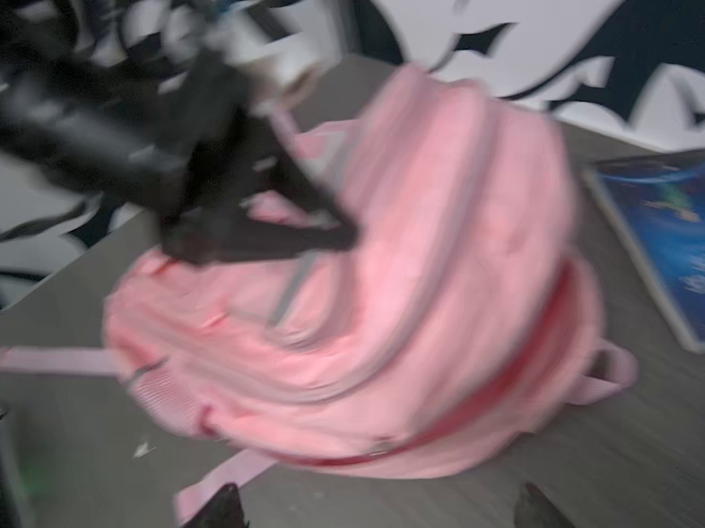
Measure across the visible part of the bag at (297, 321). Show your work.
Actual span ≈ 36.3 cm
Edge pixels: (128, 389), (576, 211)
Span in the image = sqrt((576 - 128)^2 + (389 - 211)^2) = 482 px
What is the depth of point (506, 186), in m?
0.216
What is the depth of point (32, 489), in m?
0.349
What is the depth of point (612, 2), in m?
0.414
